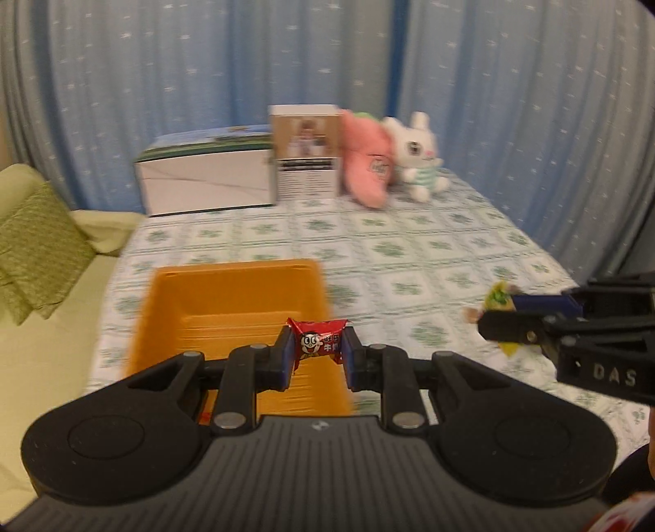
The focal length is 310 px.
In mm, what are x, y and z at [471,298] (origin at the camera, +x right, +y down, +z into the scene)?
(233, 61, 425)

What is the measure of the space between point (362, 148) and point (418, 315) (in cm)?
37.8

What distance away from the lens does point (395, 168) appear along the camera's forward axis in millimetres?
654

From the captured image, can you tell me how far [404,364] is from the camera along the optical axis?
8.8 centimetres

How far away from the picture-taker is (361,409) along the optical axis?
0.295 m

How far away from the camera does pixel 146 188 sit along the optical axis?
20.87 inches

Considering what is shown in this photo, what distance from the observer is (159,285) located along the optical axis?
34.3 centimetres

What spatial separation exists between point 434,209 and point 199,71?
74.7 cm

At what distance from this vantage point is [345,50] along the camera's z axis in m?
0.663

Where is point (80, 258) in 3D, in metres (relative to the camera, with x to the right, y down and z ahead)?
(-0.900, 0.000, 0.891)

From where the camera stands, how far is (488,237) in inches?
21.74

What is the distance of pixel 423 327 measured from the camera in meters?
0.384

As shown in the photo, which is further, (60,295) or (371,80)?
(60,295)

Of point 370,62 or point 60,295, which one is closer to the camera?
point 370,62

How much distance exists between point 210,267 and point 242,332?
89mm

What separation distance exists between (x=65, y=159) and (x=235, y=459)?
1407 millimetres

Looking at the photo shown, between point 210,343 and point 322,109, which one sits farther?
point 322,109
